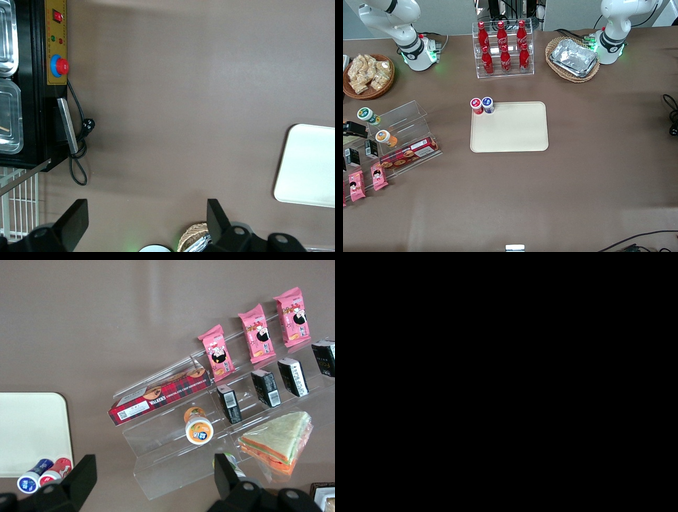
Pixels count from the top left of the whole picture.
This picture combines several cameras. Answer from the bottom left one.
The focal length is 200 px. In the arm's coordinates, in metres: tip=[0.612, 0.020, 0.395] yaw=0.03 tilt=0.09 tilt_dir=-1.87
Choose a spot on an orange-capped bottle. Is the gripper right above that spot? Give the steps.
Orange-capped bottle: pixel (197, 427)
Going straight down, the gripper lands at: (170, 381)
Error right in the picture: about 0.056 m
Error up in the picture: about -0.079 m
Picture right, in the arm's axes = (cos(yaw), sin(yaw)) = (cos(0.03), sin(0.03)) = (1.000, 0.030)
Picture up, in the arm's axes = (-sin(yaw), cos(yaw)) = (-0.030, 1.000)
Move = error right * picture right + error up * picture up = 0.056 * (1.000, 0.030) + (-0.079) * (-0.030, 1.000) = (0.058, -0.077) m
Target = tip + move = (0.612, 0.020) + (0.058, -0.077) = (0.670, -0.057) m
Distance to move = sqrt(0.058^2 + (-0.077)^2) = 0.096 m
Lined up (within 0.02 m)? 0.096 >= 0.02, so no
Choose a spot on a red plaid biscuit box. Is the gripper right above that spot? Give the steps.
Red plaid biscuit box: pixel (159, 397)
Going straight down, the gripper lands at: (170, 381)
Error right in the picture: about -0.023 m
Error up in the picture: about -0.034 m
Picture right, in the arm's axes = (cos(yaw), sin(yaw)) = (cos(0.03), sin(0.03)) = (1.000, 0.030)
Picture up, in the arm's axes = (-sin(yaw), cos(yaw)) = (-0.030, 1.000)
Move = error right * picture right + error up * picture up = -0.023 * (1.000, 0.030) + (-0.034) * (-0.030, 1.000) = (-0.022, -0.035) m
Target = tip + move = (0.612, 0.020) + (-0.022, -0.035) = (0.590, -0.015) m
Distance to move = sqrt((-0.022)^2 + (-0.035)^2) = 0.041 m
Lined up (within 0.02 m)? 0.041 >= 0.02, so no
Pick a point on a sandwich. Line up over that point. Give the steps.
Sandwich: pixel (277, 441)
Going straight down, the gripper lands at: (170, 381)
Error right in the picture: about 0.192 m
Error up in the picture: about -0.088 m
Picture right, in the arm's axes = (cos(yaw), sin(yaw)) = (cos(0.03), sin(0.03)) = (1.000, 0.030)
Picture up, in the arm's axes = (-sin(yaw), cos(yaw)) = (-0.030, 1.000)
Move = error right * picture right + error up * picture up = 0.192 * (1.000, 0.030) + (-0.088) * (-0.030, 1.000) = (0.195, -0.082) m
Target = tip + move = (0.612, 0.020) + (0.195, -0.082) = (0.807, -0.062) m
Distance to move = sqrt(0.195^2 + (-0.082)^2) = 0.212 m
Lined up to begin with (within 0.02 m)? 0.212 >= 0.02, so no
